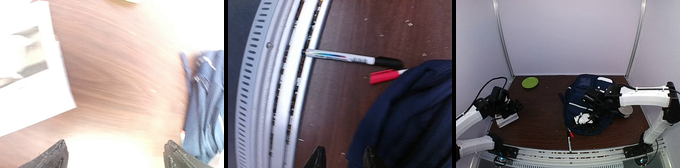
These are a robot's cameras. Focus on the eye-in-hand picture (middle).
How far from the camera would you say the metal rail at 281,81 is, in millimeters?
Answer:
203 mm
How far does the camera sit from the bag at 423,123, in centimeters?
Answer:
12.4 cm
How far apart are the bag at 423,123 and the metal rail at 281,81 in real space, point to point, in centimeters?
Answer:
19.7 cm
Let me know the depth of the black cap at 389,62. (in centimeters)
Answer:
18.6 cm
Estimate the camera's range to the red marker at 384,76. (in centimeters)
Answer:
18.5 cm
